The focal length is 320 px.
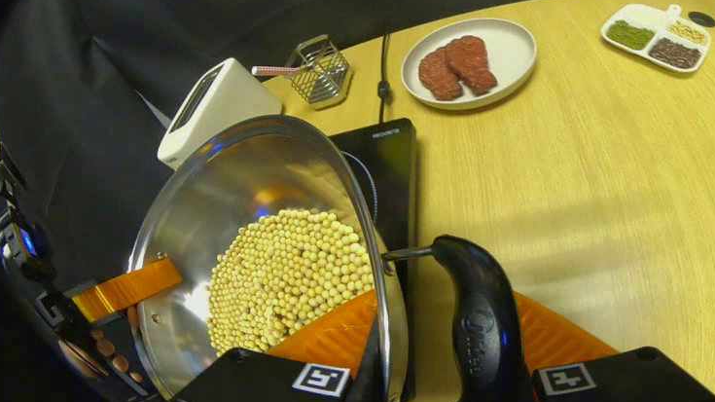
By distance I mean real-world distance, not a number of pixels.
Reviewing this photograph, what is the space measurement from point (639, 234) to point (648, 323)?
9.9 cm

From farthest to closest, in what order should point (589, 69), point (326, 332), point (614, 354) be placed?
point (589, 69) > point (326, 332) > point (614, 354)

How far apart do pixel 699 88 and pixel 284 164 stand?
18.91 inches

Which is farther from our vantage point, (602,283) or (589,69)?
(589,69)

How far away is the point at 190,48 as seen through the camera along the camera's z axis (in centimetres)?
64.1

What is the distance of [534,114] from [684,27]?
0.34 m

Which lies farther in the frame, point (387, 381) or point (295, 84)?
point (295, 84)

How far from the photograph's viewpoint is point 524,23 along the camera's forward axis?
38.7cm

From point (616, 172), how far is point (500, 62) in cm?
25.0

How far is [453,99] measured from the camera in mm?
384

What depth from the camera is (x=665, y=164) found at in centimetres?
19.5

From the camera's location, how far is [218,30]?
2.015 ft

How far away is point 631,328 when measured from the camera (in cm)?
16.7

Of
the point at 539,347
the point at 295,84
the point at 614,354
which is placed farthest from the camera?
the point at 295,84

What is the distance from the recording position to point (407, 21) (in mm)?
531

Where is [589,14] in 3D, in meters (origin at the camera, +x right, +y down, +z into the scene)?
(0.372, -0.354, 0.321)

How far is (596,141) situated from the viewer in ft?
0.83

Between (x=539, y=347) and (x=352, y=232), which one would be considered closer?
(x=539, y=347)

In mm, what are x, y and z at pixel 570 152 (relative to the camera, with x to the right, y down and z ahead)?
(223, -54, 268)

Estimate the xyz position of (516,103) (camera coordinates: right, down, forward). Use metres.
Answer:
(0.195, -0.137, 0.333)

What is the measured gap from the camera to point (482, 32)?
40.7cm

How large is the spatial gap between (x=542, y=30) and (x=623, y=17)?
0.481 ft

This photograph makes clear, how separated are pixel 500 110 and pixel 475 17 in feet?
0.95
